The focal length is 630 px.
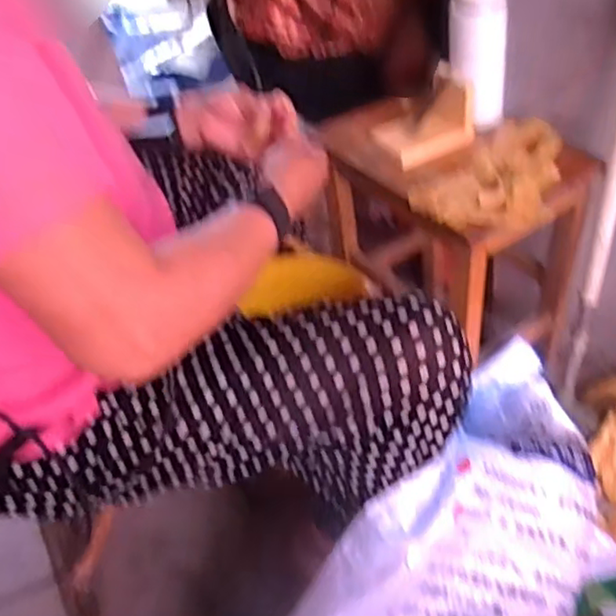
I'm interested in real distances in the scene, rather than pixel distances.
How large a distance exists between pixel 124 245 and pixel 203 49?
78.67 inches

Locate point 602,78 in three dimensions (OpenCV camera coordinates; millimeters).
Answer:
(361, -283, 736)

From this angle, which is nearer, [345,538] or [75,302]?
[75,302]

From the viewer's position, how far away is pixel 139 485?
0.61 metres

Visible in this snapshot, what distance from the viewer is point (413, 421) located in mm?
553

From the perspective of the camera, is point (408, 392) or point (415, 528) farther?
point (415, 528)

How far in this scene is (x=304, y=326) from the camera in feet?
1.81

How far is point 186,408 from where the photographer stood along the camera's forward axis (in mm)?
566

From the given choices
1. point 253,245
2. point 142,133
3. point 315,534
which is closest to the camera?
point 253,245

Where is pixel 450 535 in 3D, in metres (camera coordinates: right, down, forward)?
(0.143, 0.227, 0.624)

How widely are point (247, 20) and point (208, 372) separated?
34.75 inches

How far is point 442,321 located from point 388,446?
125 millimetres

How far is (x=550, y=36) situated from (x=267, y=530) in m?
0.73

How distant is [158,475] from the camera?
61.2 cm

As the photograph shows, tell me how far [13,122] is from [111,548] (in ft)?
2.32

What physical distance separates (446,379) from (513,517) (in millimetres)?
261

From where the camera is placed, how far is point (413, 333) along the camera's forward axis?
0.53 metres

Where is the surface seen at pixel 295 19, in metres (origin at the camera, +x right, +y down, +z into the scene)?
(-0.022, -0.536, 1.165)

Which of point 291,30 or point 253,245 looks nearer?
point 253,245

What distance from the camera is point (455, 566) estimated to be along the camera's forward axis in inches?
26.37

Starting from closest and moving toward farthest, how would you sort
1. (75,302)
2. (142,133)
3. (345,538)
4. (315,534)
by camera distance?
(75,302) → (345,538) → (142,133) → (315,534)

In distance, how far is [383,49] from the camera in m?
1.20

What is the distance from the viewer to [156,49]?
222.5 centimetres
